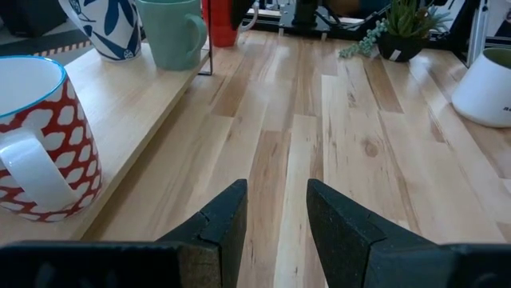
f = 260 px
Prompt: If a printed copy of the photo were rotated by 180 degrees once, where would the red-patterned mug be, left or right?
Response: Right.

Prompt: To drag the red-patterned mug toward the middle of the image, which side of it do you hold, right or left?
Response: Right.

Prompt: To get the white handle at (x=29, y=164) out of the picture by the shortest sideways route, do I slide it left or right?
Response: Left.

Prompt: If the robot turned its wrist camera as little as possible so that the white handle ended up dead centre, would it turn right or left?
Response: Left.

